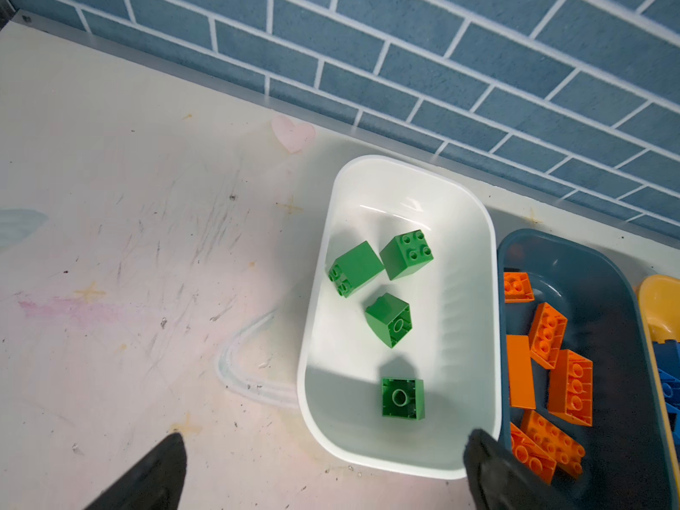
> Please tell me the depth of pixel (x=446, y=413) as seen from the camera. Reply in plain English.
That's 263 millimetres.
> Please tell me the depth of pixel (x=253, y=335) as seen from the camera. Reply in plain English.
That's 258 millimetres.
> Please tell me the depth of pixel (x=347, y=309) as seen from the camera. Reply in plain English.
That's 288 millimetres.
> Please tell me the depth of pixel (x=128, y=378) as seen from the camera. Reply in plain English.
That's 219 millimetres.
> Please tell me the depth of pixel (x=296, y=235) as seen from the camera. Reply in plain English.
That's 306 millimetres.
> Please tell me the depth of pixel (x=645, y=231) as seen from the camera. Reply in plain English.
That's 490 millimetres.
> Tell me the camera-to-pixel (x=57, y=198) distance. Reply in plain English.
255 millimetres or so.
